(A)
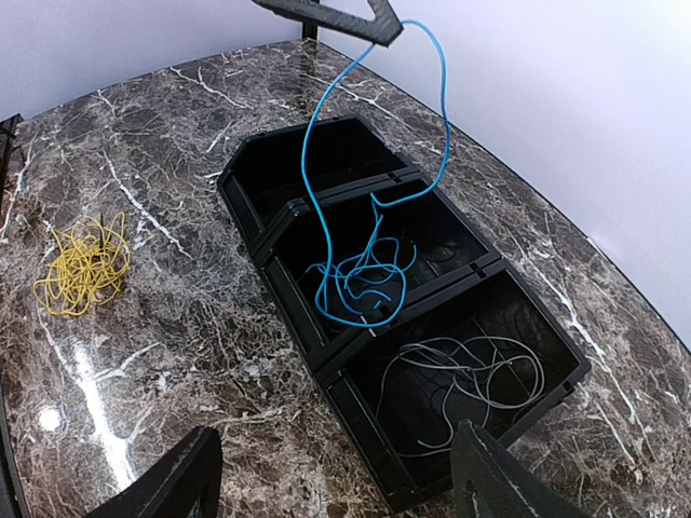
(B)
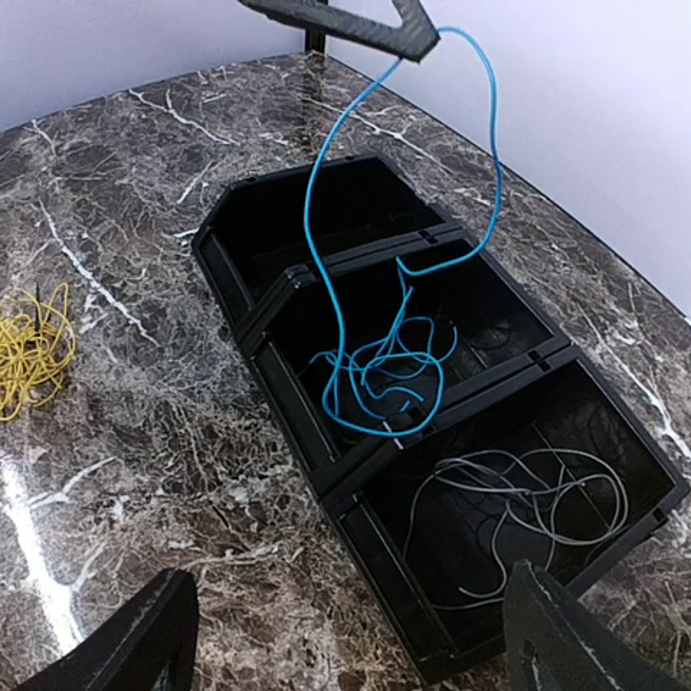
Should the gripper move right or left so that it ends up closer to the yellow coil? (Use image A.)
left
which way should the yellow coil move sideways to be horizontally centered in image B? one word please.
right
